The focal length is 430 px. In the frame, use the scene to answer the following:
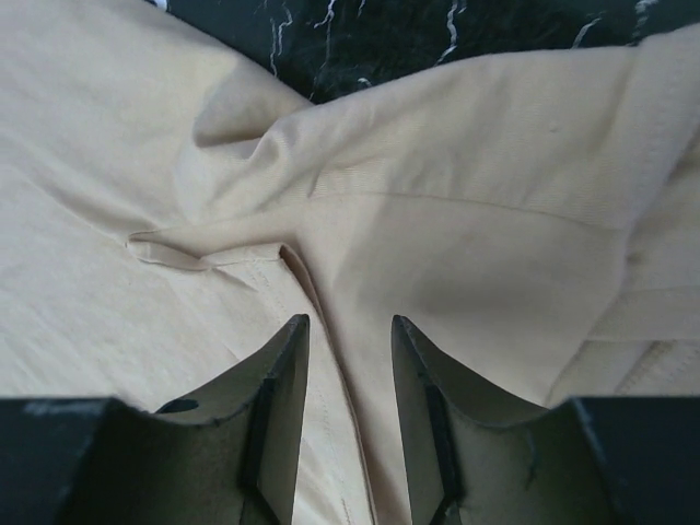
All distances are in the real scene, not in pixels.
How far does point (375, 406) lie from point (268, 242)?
0.086 metres

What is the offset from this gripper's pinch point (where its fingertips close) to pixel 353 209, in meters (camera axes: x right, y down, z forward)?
(0.002, -0.041, 0.013)

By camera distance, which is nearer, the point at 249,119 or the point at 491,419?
the point at 491,419

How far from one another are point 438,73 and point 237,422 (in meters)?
0.114

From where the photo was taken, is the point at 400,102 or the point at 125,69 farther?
the point at 125,69

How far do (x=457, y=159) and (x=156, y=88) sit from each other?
0.143 metres

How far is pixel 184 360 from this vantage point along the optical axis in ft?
0.774

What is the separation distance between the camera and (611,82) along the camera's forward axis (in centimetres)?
12.1

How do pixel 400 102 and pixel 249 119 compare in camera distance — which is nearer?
pixel 400 102

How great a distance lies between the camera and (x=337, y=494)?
209 mm

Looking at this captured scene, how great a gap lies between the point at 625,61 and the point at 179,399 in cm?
14.1

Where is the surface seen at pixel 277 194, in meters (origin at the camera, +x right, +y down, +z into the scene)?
(-0.030, -0.028, 0.166)

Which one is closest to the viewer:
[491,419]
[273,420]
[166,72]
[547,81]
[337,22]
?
[491,419]

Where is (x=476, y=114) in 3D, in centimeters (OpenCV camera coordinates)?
(3.8, -4.8, 13.3)

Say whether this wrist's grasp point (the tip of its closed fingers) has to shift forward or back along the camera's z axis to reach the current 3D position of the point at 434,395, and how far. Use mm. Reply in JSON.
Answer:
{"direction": "back", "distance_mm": 69}

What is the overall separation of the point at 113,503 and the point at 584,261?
0.143 meters

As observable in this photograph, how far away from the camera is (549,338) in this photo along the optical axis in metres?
0.150

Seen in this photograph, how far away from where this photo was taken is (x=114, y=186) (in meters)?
0.226

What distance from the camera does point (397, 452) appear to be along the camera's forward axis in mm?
189

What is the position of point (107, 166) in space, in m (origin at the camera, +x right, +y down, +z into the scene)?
(-0.130, -0.053, 0.224)

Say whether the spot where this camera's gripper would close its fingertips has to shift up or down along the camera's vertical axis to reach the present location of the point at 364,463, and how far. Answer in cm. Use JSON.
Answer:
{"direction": "down", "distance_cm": 7.0}

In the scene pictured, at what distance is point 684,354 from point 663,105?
78 millimetres

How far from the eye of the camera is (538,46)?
0.131 m

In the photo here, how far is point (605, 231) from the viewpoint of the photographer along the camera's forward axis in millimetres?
135

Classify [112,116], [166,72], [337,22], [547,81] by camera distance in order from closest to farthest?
[547,81], [337,22], [166,72], [112,116]

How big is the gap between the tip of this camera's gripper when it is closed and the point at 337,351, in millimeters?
41

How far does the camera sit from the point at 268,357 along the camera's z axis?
103 mm
